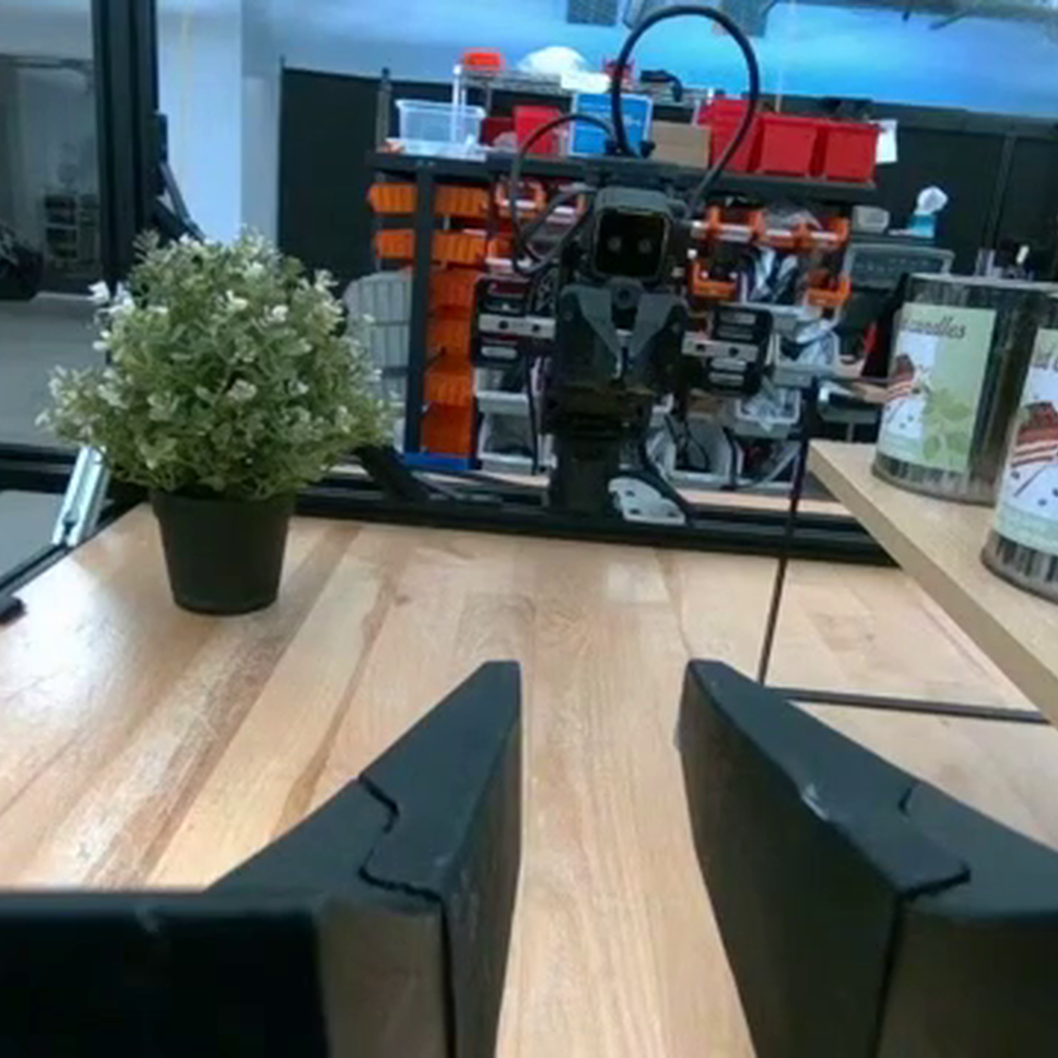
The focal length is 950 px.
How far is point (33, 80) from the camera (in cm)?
453.1
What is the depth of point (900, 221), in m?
4.740
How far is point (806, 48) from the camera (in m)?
4.455
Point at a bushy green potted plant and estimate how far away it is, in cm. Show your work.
Location: (221, 409)
Endpoints: (101, 336), (312, 481)
Apparent size = √((312 - 101)² + (481 - 336)²) = 256 px
Real size ≈ 13.0 cm
Distance = focal length · real size / apparent size = 950 · 13.0 / 256 = 48.2 cm
